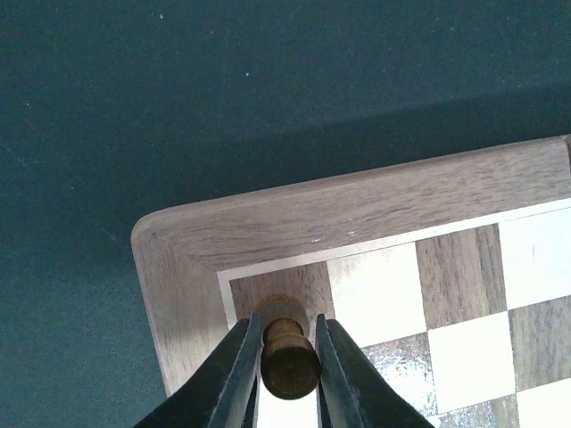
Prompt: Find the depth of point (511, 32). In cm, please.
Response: Point (511, 32) sits about 13.5 cm away.

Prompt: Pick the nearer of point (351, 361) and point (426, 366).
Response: Closer: point (351, 361)

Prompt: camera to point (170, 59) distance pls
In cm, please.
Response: About 11.9 cm.

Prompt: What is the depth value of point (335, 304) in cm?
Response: Roughly 11.0 cm from the viewpoint.

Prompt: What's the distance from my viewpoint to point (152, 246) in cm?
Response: Approximately 10.1 cm.

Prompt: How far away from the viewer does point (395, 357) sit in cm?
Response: Estimated at 11.4 cm.

